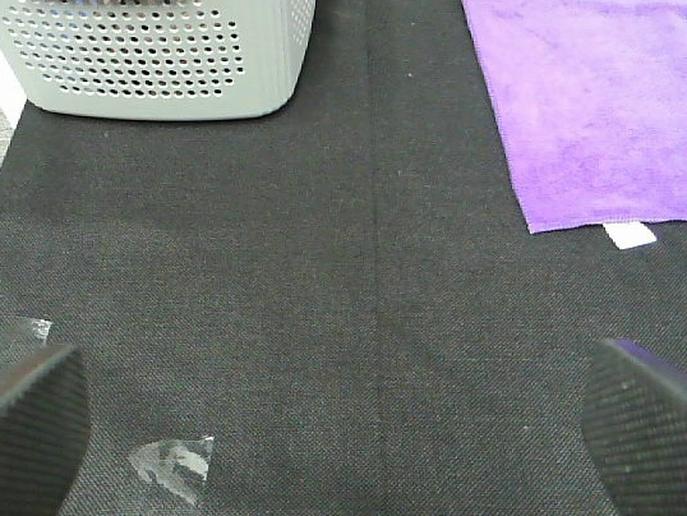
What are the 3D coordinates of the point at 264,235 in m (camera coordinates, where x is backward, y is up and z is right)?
(-0.394, 0.014, -0.049)

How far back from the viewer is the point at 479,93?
0.472 m

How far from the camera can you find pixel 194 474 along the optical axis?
1.022ft

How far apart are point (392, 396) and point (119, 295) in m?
0.167

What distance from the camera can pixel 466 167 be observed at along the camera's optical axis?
42.8 cm

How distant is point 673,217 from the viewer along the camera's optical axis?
1.325 feet

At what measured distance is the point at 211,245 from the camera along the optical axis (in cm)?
38.9

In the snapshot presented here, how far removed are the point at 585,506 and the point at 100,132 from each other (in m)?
0.379

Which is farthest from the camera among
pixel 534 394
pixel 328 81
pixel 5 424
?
pixel 328 81

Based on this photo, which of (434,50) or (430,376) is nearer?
(430,376)

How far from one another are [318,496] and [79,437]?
0.206 m

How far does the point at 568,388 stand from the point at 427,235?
4.71 inches

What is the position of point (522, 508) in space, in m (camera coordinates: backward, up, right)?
(-0.303, -0.116, 0.083)

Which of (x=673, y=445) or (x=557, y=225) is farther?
(x=557, y=225)

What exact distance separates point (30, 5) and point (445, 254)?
0.291 metres

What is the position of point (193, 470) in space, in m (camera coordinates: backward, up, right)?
(-0.313, -0.103, -0.073)

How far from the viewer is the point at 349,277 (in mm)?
376

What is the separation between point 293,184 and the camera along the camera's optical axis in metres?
0.419

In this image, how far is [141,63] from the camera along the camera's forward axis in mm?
405

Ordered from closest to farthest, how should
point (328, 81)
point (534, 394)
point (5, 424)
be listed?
point (5, 424)
point (534, 394)
point (328, 81)

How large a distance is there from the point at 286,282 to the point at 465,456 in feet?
0.449

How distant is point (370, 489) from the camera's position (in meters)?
0.307
